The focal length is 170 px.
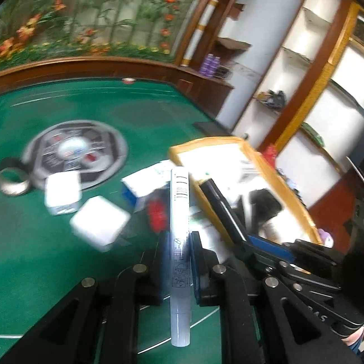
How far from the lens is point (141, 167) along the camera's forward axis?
275 millimetres

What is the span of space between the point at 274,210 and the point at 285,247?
0.444 ft

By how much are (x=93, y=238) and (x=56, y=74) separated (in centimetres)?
120.9

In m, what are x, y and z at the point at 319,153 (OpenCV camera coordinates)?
(1.014, -0.224, 0.964)

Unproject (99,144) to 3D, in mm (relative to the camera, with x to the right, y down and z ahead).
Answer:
(-144, -68, 275)

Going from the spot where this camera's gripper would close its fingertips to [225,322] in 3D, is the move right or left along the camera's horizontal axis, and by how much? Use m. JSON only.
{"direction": "right", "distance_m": 0.018}

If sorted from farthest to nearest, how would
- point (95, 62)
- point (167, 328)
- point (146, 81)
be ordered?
point (95, 62) > point (146, 81) > point (167, 328)

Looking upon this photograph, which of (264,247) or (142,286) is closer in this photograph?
(142,286)

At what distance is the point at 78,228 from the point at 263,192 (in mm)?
287

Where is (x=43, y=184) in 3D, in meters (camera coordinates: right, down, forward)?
(-0.193, 0.002, 0.184)

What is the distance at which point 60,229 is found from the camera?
160mm

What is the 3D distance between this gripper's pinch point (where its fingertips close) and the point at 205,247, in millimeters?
76

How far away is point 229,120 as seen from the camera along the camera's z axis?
161.7cm

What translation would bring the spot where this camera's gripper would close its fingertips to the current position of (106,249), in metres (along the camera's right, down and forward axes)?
(-0.079, 0.031, 0.033)

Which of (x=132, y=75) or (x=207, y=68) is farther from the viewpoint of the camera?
(x=207, y=68)

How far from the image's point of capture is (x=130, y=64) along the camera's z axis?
1006mm

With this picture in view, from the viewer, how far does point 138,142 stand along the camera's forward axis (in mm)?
315

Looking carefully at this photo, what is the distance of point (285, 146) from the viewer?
1144 mm

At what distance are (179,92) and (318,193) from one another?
3.998ft

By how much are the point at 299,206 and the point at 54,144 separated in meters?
0.469

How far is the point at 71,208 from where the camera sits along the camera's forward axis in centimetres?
17.2

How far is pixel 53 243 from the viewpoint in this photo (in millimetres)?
145

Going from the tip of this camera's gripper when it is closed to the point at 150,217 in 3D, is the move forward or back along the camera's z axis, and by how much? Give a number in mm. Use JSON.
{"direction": "forward", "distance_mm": 81}

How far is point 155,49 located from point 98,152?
1.280 meters

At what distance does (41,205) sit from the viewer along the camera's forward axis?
0.166 m

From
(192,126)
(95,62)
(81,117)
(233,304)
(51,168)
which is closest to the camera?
(233,304)

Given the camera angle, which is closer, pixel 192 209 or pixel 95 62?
pixel 192 209
